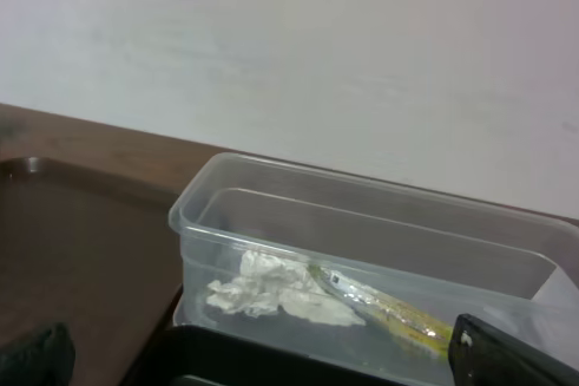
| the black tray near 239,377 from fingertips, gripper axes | left: 1.0 centimetres; down: 13.8 centimetres; forward: 11.6 centimetres |
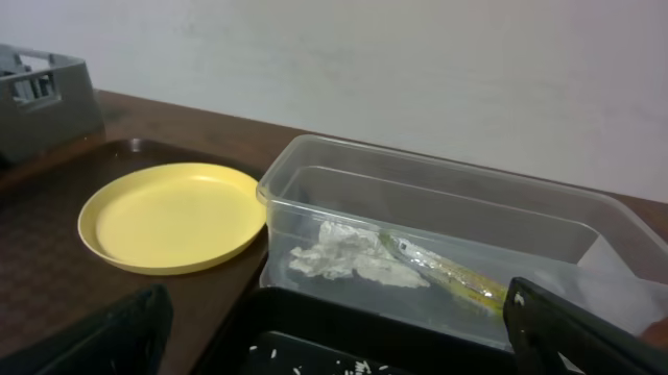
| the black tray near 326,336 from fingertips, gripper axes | left: 0.4 centimetres; down: 14.0 centimetres; forward: 11.4 centimetres |
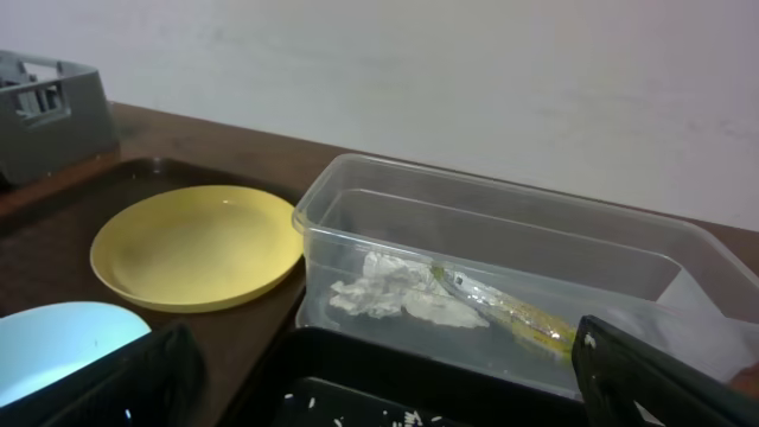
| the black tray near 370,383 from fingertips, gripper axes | left: 0.4 centimetres; down: 14.0 centimetres; forward: 11.4 centimetres |
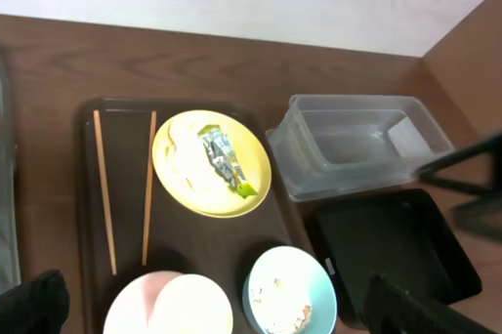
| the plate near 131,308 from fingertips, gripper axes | left: 8.7 centimetres; down: 20.1 centimetres; forward: 16.8 centimetres |
